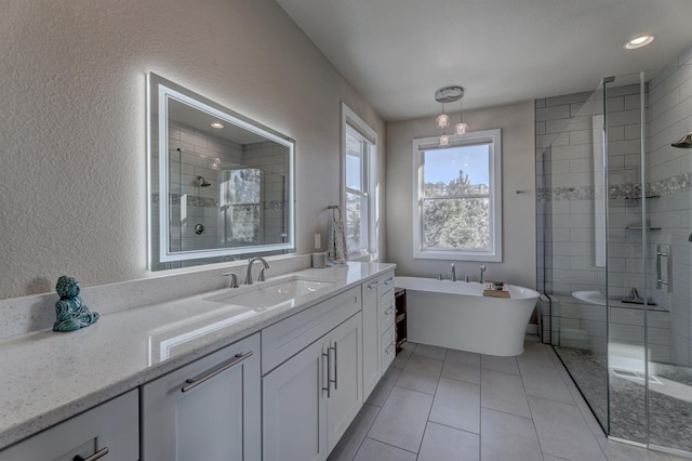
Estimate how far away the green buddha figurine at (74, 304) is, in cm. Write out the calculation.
Edges: (67, 275), (67, 332)
Physical size ≈ 16.9 cm
Apparent size = 332 − 275 = 57 px
Focal length ≈ 290 px
Depth = focal length × physical size / apparent size = 290 × 16.9 / 57 = 86.0 cm
